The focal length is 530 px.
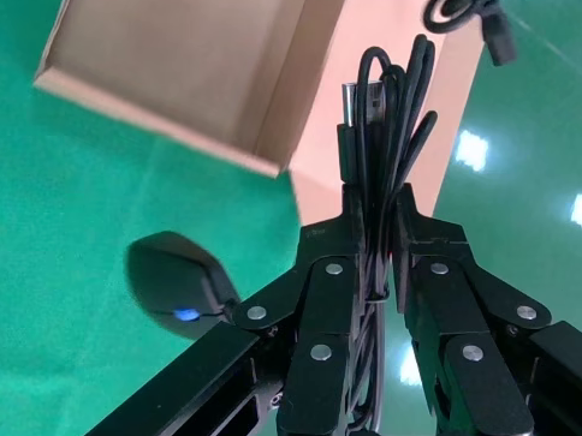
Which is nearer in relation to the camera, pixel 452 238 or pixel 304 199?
pixel 452 238

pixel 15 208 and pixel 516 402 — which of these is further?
pixel 15 208

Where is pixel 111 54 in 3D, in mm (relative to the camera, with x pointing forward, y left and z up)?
(391, 129, 119)

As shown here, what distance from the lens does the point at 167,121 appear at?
1.263 feet

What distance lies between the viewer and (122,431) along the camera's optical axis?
78 mm

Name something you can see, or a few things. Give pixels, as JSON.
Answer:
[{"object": "thin black cable", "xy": [386, 121]}]

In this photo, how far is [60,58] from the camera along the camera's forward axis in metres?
0.376

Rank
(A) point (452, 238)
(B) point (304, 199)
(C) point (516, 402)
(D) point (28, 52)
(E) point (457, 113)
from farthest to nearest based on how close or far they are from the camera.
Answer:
1. (E) point (457, 113)
2. (B) point (304, 199)
3. (D) point (28, 52)
4. (A) point (452, 238)
5. (C) point (516, 402)

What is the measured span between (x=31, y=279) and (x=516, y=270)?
21.25 inches

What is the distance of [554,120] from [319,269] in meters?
0.654

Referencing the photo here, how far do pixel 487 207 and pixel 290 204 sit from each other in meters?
0.270

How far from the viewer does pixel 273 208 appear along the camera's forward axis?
0.471 meters

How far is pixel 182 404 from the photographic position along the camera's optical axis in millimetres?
82

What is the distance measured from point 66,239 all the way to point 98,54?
13.5 centimetres

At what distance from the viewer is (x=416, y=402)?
23.45 inches

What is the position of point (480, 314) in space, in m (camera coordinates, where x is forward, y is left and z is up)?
(0.096, -0.036, -0.018)

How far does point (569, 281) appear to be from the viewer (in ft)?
2.344

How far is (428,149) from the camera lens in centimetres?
54.5
